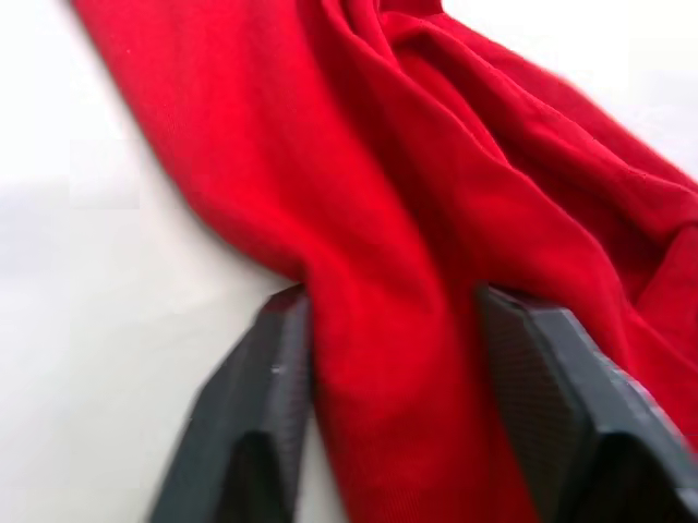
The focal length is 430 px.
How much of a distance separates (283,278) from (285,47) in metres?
0.068

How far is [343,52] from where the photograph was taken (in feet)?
0.385

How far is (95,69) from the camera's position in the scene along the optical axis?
0.126 m

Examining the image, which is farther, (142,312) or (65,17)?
(65,17)

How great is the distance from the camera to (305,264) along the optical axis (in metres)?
0.092

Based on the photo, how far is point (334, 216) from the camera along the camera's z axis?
98mm

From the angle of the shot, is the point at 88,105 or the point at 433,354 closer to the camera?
the point at 433,354

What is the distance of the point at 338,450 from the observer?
0.258 ft

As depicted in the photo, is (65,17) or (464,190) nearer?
(464,190)

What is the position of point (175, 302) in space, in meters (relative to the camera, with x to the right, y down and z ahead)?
(-0.040, 0.010, 0.100)

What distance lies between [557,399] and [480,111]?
84 millimetres

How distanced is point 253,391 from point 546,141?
9.2cm

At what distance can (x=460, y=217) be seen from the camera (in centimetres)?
9.5

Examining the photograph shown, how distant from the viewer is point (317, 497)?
0.079 meters

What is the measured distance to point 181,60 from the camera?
0.118m

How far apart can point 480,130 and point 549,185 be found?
2.3cm

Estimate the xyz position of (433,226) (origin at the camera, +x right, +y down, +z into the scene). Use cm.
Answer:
(2.0, -0.8, 10.2)

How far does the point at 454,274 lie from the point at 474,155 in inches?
1.08

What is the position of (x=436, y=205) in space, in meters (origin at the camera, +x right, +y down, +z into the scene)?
(0.021, -0.013, 0.101)

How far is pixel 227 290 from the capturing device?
0.104 m

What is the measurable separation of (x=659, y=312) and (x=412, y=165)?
6.5 centimetres
